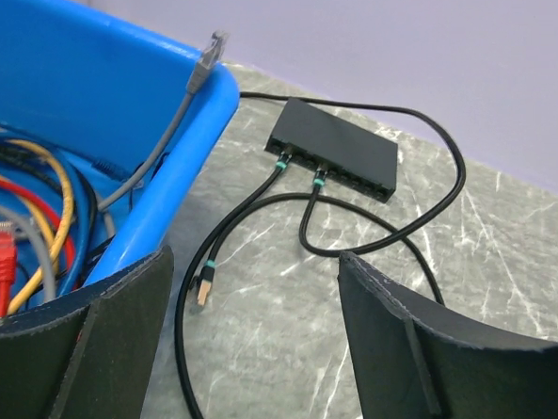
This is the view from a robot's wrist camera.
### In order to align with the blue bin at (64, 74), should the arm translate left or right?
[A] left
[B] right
A

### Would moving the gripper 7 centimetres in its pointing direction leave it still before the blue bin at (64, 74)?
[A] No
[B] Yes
B

